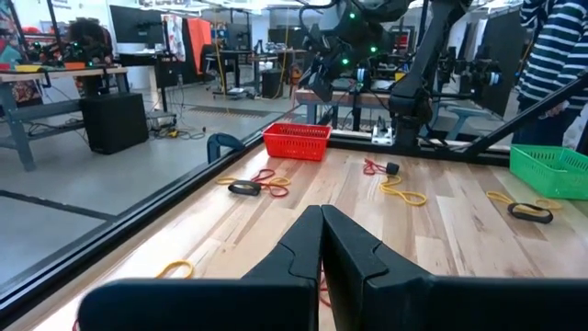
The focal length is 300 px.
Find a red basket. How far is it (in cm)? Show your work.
Location: (295, 141)
Edges: (263, 139), (326, 143)
Span in the image = √((326 - 263)² + (143 - 139)²) = 63 px
Actual span ≈ 14.2 cm
Distance from the camera = focal length × actual span / span in the image = 300 × 14.2 / 63 = 67.6 cm
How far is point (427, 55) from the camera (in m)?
0.668
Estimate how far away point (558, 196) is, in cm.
51.6
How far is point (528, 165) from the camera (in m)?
0.564
